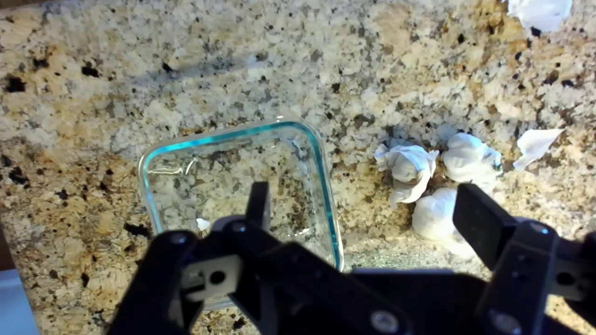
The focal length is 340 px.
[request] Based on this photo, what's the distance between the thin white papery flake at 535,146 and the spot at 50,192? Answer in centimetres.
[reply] It's about 50.7 cm.
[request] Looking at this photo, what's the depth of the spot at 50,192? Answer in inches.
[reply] It's roughly 14.5 in from the lens.
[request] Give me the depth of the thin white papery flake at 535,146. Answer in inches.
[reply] About 13.4 in.
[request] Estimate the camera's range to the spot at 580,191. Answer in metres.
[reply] Somewhere near 0.359 m.
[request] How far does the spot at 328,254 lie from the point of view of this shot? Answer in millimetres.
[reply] I'd say 377 mm.
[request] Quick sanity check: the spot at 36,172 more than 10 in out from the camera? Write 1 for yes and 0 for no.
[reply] 1
